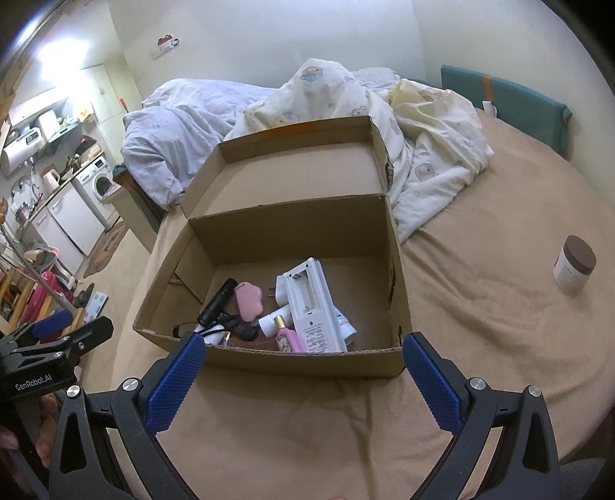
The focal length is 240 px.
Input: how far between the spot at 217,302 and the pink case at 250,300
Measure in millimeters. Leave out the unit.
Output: 47
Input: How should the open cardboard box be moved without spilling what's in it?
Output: Keep it level and support it from underneath rather than lifting it by the lid.
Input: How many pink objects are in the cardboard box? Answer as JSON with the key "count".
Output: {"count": 2}
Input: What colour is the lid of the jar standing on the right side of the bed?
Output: Dark brown
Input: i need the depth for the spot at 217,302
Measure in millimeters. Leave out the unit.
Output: 307
